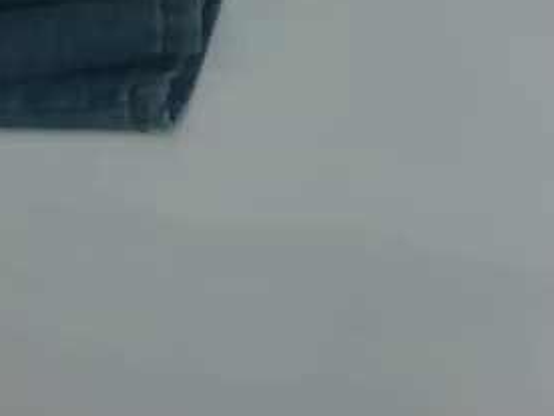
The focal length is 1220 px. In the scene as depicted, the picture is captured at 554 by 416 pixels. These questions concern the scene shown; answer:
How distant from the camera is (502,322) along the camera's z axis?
1.539 ft

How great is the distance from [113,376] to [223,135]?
120mm

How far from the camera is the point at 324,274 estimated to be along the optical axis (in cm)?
47.7

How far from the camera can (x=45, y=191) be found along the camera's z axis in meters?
0.49

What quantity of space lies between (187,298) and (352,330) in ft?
0.21

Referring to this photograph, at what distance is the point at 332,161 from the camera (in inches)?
19.97

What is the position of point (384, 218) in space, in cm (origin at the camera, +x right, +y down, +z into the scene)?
(4.3, 0.4, 49.3)

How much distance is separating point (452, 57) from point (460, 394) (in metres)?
0.16

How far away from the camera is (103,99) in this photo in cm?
51.4

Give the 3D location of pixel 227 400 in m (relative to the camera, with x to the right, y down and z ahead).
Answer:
(-0.018, 0.071, 0.444)

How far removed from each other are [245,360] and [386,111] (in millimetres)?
133

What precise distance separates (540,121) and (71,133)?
0.20m

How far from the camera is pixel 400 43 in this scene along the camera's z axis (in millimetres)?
545

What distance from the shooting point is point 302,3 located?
556 millimetres

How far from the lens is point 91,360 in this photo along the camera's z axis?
0.45 metres

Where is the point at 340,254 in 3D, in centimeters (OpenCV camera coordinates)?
(2.5, 1.8, 48.2)

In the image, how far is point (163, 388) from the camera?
0.45m

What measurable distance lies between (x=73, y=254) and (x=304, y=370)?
0.334 ft
